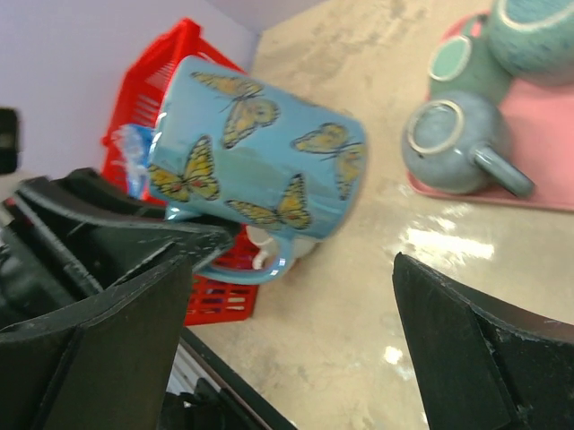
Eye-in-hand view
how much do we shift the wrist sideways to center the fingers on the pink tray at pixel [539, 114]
0.241 meters right.
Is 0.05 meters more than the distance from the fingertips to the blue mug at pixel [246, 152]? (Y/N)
N.
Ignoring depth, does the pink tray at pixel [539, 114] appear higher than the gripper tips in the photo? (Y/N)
Y.
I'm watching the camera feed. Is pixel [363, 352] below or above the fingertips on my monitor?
Below.
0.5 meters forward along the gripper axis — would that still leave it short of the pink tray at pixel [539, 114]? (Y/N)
N.
